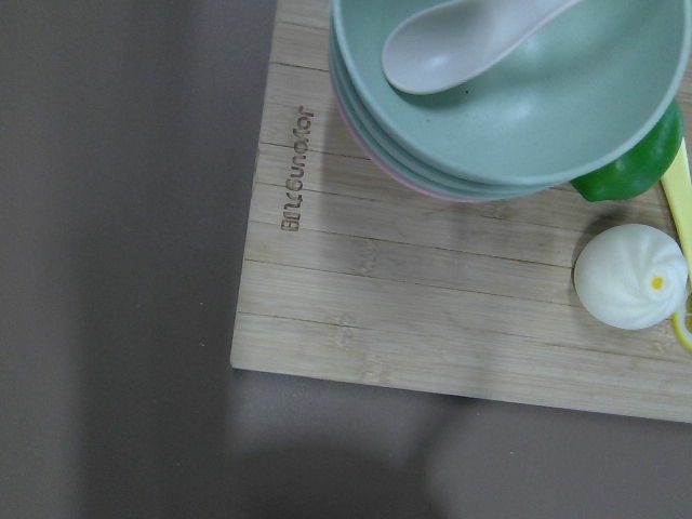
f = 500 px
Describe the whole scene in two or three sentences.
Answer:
A bamboo cutting board lies on a dark grey surface, seen from above. On it are a stack of bowls with a pale spoon in the pale green top one, and a white bun-shaped item with a swirled top. A glossy green object and something thin and yellow are partly visible at the right.
The point at (511,112) closer than 100 mm to the lens?
Answer:
No.
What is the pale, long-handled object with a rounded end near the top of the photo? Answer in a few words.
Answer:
A white spoon
Estimate the real-world distance between the wooden board at (433,325) and the bowls at (508,120).
Answer:
Roughly 126 mm.
How far from the camera would you say the bowls at (508,120) is?
Answer:
Roughly 230 mm.
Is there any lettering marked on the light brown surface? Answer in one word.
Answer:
Yes
